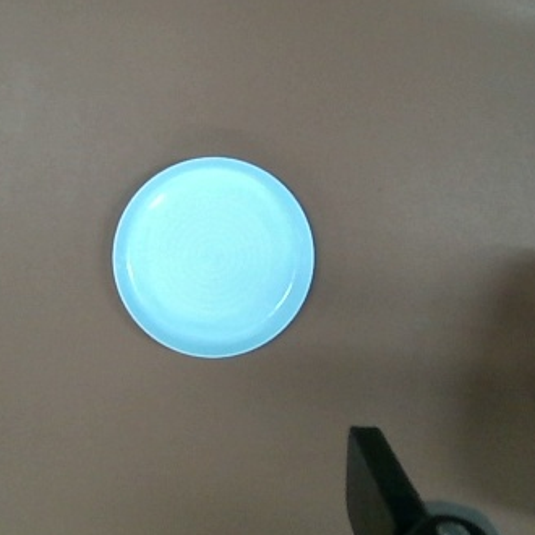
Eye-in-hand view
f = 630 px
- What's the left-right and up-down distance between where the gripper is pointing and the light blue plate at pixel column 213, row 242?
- 0.021 m right and 0.007 m up
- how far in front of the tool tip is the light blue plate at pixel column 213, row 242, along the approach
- 0.433 m
